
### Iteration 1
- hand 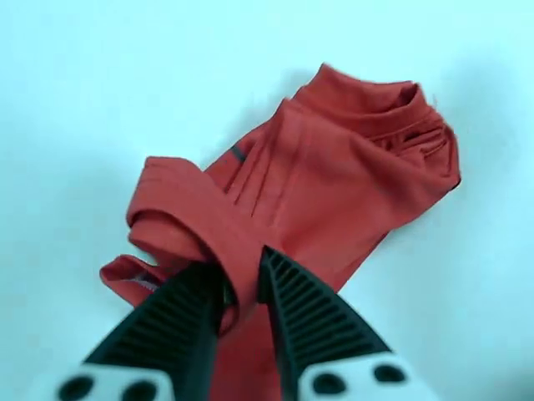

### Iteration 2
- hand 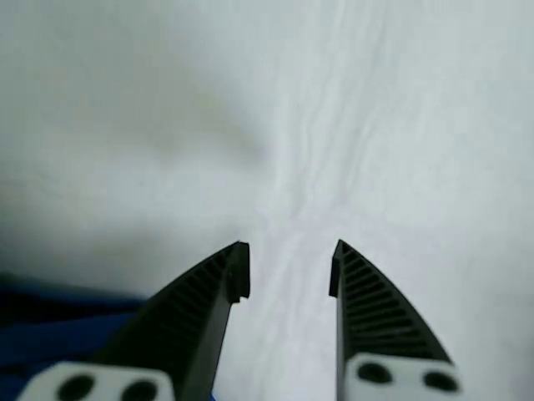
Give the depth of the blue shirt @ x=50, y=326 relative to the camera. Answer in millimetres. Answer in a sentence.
That's 161mm.

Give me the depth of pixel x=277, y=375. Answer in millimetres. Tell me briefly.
Maybe 200mm.

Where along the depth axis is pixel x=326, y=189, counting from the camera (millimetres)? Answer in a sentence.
I'd estimate 160mm.

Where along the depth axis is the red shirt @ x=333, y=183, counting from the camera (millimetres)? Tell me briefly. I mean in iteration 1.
Maybe 193mm.

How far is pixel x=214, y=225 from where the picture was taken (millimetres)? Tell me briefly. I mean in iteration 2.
167mm or so.

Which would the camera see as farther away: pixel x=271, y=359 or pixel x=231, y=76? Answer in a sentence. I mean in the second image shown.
Pixel x=271, y=359 is farther.

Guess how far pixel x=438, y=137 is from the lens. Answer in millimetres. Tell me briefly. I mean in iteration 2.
About 151mm.

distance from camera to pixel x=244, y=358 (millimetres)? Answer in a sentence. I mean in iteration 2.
It's roughly 196mm from the lens.

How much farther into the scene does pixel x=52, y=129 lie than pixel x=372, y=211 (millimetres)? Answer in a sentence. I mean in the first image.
The gap is 47mm.

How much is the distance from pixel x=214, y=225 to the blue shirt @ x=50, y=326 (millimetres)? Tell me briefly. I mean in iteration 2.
roughly 81mm

